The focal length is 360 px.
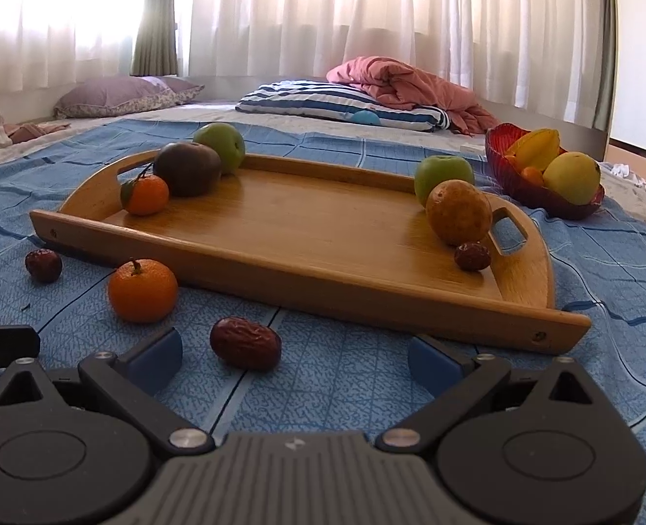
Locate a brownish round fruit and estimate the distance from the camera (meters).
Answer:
[458,211], 0.245 meters

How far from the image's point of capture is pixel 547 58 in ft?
4.206

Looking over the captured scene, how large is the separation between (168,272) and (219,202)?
0.149 m

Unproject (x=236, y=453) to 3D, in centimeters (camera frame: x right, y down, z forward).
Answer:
(-1.4, 3.2, 5.4)

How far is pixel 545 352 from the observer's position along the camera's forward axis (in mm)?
166

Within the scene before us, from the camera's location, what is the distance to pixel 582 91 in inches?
51.13

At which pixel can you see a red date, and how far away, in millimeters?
(471, 256), 228 millimeters

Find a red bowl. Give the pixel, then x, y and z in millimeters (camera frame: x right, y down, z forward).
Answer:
(511, 173), at (260, -118, 444)

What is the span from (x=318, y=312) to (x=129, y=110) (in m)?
1.332

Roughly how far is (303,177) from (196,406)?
1.028 ft

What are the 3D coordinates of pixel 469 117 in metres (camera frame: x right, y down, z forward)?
(0.610, -0.583, 1.334)

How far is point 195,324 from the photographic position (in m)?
0.166

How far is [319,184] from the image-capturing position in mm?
377

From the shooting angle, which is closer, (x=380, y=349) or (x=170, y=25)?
(x=380, y=349)

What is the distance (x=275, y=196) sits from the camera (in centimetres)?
33.1

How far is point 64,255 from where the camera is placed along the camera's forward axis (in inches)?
8.14

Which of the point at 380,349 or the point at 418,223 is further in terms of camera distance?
the point at 418,223

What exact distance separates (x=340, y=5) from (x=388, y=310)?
5.511 feet

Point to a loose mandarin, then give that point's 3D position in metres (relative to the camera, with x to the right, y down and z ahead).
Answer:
(142,290), at (-0.083, 0.014, 0.155)

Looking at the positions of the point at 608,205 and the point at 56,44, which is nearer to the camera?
the point at 608,205

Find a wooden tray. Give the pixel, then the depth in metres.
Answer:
[314, 223], 0.284 metres

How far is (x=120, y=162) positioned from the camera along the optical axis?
11.24 inches
